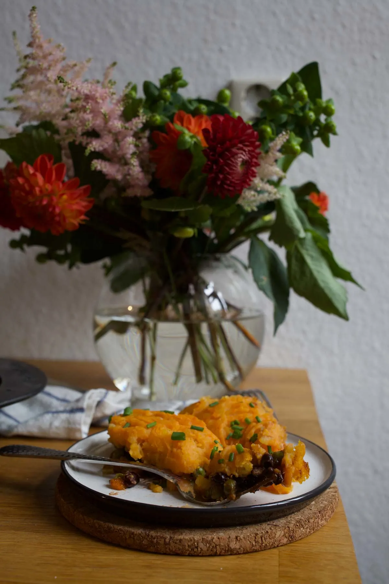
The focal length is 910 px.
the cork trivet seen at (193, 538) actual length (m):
0.18
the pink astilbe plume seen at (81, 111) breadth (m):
0.08
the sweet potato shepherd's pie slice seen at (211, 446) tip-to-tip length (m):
0.15
